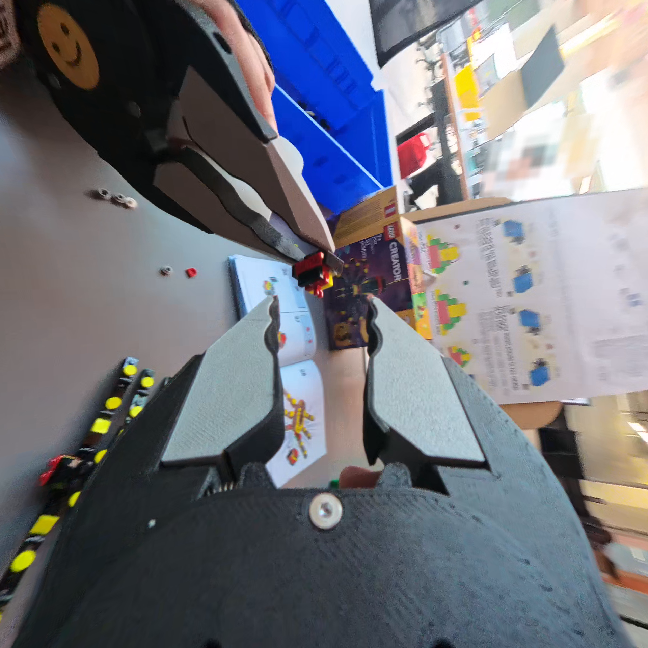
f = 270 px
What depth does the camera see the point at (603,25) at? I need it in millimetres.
The camera is 4105 mm from the point at (603,25).
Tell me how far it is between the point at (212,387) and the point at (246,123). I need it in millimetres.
roughly 116 mm
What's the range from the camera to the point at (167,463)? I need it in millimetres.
It's 61 mm away.
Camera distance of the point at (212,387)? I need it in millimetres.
Somewhere near 80 mm.
